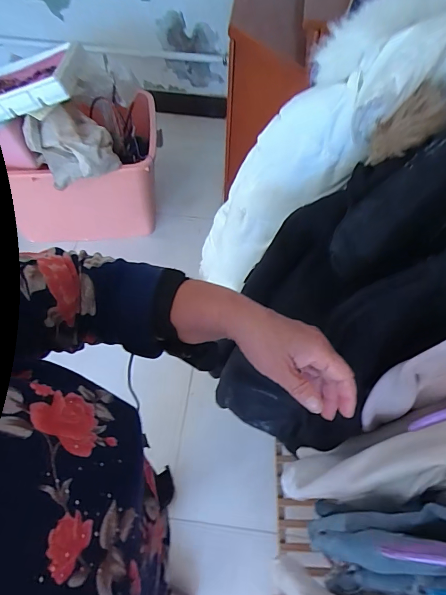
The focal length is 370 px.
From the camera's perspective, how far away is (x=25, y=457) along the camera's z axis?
0.220m

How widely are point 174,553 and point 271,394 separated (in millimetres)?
641

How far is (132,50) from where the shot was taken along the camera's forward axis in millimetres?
1549

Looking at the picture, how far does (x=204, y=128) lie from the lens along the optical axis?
1.882 meters

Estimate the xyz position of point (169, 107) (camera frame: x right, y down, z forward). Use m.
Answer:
(-0.268, -0.944, 1.833)

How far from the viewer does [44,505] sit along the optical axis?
21.3cm

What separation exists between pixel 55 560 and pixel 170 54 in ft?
6.053

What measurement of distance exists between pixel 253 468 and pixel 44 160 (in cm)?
115.6

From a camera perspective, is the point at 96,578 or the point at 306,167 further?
the point at 306,167

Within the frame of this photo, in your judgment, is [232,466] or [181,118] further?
[181,118]

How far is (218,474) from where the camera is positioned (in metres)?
1.151

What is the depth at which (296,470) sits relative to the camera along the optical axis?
2.423 feet

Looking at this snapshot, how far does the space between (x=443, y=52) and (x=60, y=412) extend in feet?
1.511

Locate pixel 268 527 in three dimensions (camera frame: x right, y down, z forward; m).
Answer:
(0.130, 0.664, 1.067)

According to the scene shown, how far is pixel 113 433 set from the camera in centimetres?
29.1

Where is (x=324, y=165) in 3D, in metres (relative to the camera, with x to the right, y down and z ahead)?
(0.127, -0.164, 0.461)

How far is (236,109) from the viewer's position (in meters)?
1.384

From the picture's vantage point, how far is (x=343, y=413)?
326mm

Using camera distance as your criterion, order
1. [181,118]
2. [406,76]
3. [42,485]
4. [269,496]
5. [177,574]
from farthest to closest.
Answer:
[181,118]
[269,496]
[177,574]
[406,76]
[42,485]

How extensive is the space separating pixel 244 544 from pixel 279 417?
0.523m

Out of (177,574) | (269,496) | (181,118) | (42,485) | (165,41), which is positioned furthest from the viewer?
(181,118)

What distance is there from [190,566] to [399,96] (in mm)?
1171

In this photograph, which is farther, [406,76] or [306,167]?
[306,167]
